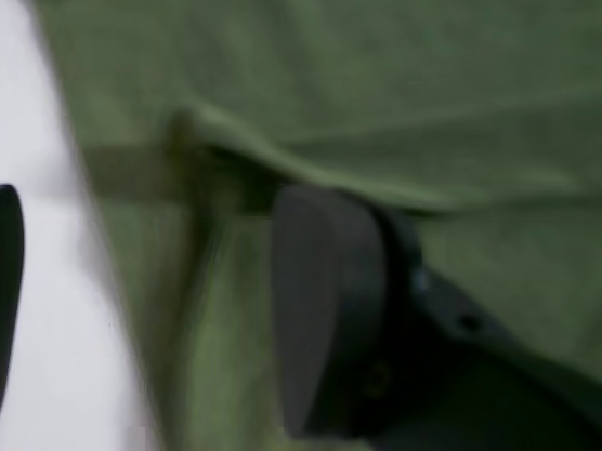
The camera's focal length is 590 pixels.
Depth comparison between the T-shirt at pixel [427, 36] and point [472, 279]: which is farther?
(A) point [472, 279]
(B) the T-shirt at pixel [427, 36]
B
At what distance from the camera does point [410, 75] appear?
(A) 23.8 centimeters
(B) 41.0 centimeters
A
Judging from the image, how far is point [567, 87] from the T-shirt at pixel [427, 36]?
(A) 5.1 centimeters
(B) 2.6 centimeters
A
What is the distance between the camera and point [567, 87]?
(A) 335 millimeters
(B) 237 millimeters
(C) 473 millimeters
B
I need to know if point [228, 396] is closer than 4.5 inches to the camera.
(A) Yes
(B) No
B
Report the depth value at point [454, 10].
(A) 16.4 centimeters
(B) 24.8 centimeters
B
